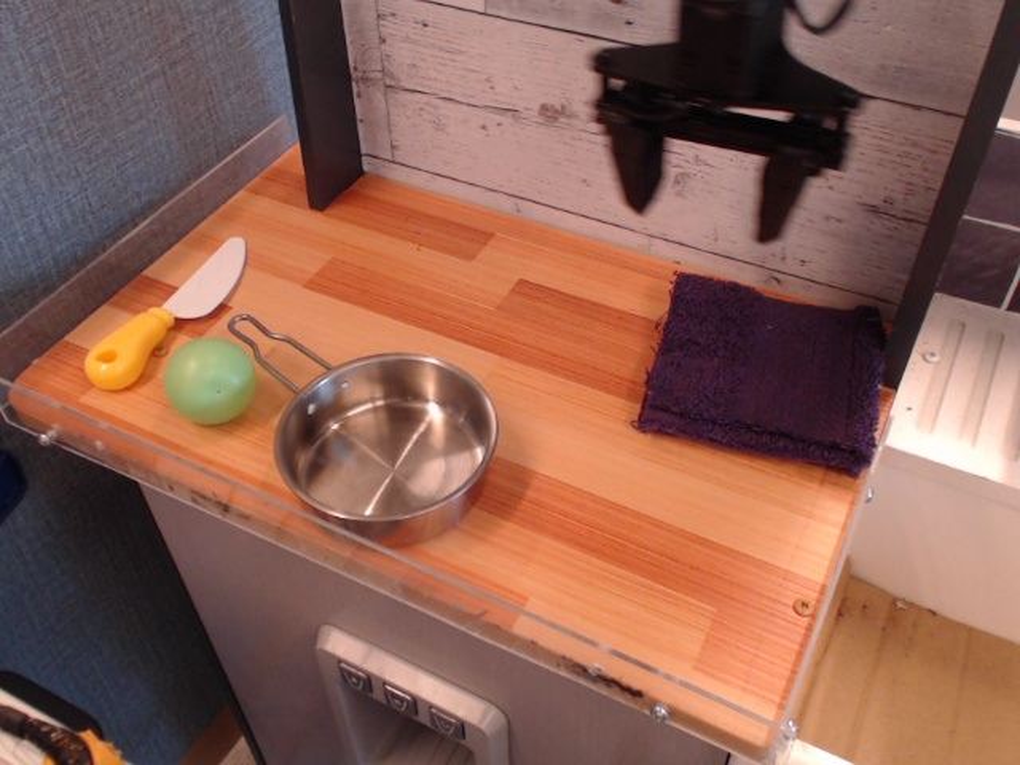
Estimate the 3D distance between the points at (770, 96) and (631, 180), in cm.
7.1
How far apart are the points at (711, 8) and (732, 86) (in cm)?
3.7
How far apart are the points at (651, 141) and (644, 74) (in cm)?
3.4
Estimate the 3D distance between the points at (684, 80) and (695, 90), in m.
0.006
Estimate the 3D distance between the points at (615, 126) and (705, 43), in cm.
5.4
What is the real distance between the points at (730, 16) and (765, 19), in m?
0.019
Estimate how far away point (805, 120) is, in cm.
36.4
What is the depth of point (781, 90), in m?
0.359
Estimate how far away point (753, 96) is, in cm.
35.8
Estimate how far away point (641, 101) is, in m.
0.388
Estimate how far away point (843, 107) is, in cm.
34.9
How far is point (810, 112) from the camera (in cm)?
35.3
